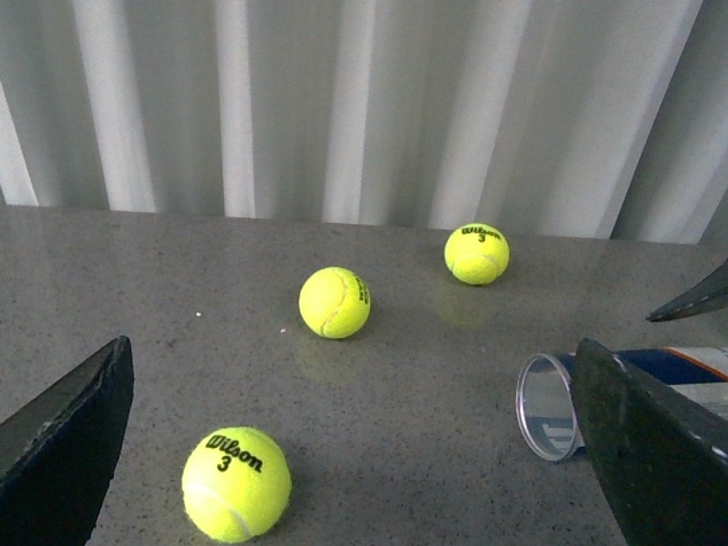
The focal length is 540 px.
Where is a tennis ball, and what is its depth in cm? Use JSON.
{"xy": [237, 484], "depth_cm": 31.3}
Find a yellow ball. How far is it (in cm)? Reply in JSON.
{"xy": [476, 247], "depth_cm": 57.5}
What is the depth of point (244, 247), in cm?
65.1
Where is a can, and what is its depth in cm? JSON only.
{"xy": [693, 370], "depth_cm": 31.1}
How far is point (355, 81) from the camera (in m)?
0.609
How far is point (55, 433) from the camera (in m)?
0.073
